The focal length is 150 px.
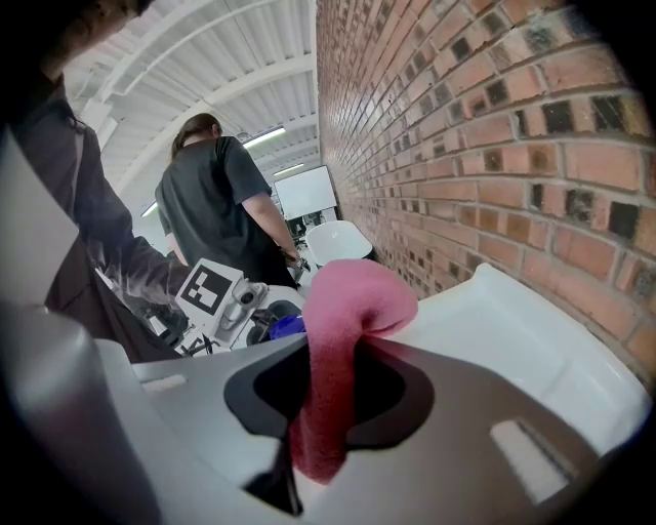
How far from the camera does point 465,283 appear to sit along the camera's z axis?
0.296 metres

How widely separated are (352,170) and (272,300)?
56.48 inches

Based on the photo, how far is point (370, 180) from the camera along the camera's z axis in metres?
0.945

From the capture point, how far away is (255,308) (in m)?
0.189

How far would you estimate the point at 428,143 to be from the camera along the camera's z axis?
34.2 centimetres

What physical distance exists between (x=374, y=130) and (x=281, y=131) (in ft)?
8.549

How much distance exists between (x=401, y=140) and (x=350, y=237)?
1290 millimetres

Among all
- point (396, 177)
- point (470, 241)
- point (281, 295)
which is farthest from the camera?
point (396, 177)

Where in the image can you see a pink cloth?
[343, 307]

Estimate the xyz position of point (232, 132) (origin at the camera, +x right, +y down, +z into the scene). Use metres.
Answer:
(-1.948, -2.441, 2.233)

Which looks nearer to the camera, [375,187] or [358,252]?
[375,187]

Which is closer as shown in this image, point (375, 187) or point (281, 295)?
point (281, 295)

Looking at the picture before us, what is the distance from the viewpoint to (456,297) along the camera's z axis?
0.929ft

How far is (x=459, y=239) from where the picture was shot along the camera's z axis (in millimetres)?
361

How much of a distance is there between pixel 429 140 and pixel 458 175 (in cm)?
14.0

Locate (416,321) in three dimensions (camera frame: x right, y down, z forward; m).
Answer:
(0.173, 0.131, 0.281)

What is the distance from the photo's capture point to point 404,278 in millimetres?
868

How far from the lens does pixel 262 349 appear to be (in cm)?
6.8
